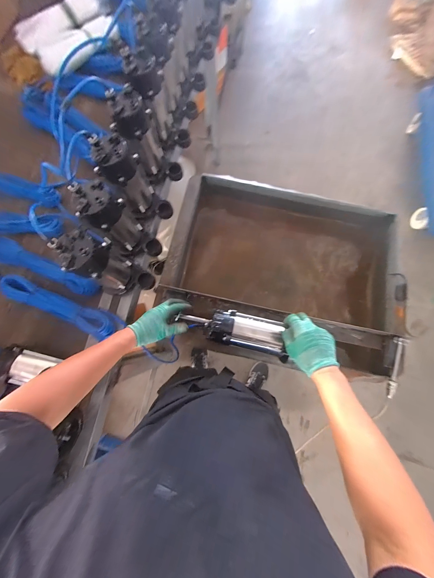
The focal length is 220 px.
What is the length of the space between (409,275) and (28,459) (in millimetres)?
2031

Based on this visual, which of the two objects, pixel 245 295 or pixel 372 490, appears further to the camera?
pixel 245 295

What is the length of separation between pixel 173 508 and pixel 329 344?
397 mm

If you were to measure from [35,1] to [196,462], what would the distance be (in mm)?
1749

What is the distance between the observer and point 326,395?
0.404 meters

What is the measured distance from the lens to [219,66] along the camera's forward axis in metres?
1.511

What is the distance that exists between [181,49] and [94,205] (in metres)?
0.665

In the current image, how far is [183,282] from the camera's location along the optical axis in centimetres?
81.2

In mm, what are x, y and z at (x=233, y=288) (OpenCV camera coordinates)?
(65, -2, 833)

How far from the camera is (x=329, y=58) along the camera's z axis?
5.772 feet

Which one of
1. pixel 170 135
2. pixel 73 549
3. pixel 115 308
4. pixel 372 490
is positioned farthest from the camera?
pixel 170 135

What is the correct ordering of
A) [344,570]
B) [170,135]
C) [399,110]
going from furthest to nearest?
1. [399,110]
2. [170,135]
3. [344,570]

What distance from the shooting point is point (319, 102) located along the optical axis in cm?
162.6

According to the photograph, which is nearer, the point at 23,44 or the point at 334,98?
the point at 23,44

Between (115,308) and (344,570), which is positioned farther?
(115,308)

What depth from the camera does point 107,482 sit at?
0.205 meters

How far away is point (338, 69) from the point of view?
171.2 cm

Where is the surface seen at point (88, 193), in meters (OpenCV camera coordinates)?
(-0.292, -0.217, 0.488)

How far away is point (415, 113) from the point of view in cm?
156.7

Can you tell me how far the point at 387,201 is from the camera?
1.579 metres

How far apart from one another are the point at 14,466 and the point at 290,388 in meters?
1.310

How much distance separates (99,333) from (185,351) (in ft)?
2.548

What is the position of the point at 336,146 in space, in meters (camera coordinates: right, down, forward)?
(0.853, -1.022, 1.540)
